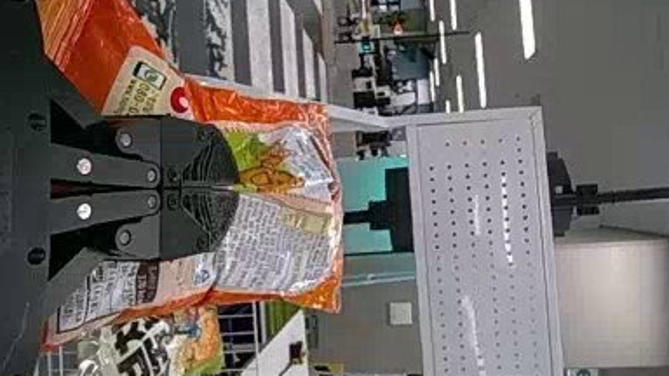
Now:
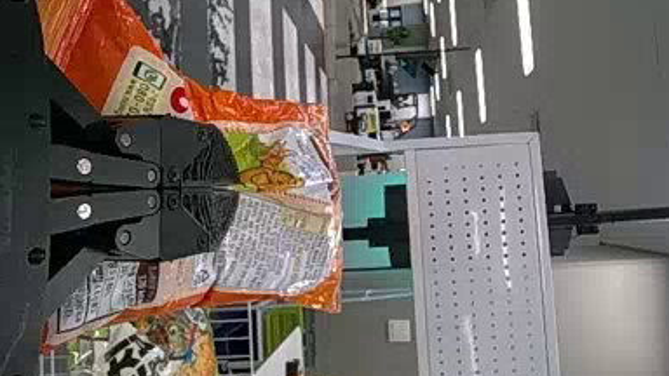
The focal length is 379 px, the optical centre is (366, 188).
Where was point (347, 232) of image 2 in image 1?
[348, 217]
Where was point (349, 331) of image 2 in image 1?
[351, 315]
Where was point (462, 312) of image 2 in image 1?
[464, 287]
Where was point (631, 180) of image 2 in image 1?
[632, 162]
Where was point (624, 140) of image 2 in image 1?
[625, 122]
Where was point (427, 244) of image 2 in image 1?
[429, 220]
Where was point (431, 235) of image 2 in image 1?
[433, 212]
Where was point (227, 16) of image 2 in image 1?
[223, 0]
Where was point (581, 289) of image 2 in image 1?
[581, 271]
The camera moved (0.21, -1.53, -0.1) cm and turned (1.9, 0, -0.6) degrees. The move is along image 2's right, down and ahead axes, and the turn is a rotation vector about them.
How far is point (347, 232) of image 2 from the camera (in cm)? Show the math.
Same point in image 1: (348, 217)
Lens distortion: small
Without the rotation = (348, 217) rotated by (-1.9, 0, 0.6) degrees = (348, 229)
Disparity in y = 229 − 232 = -3 px, too small to triangulate
Estimated depth ≈ 144.9 cm
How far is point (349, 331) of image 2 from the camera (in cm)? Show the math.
Same point in image 1: (351, 315)
Lens distortion: small
Without the rotation = (351, 315) rotated by (-1.9, 0, 0.6) degrees = (349, 329)
Disparity in y = 329 − 331 = -2 px, too small to triangulate
Estimated depth ≈ 217.8 cm
